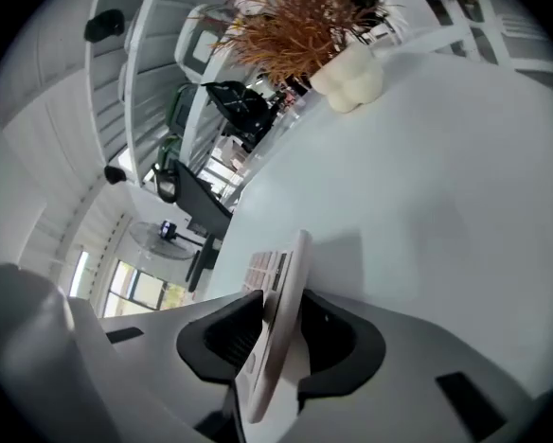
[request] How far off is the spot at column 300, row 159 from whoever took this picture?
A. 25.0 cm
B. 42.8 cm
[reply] A
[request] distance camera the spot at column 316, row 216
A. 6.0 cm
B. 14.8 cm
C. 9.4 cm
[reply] B
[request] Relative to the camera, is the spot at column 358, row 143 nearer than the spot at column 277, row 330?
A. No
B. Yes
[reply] A
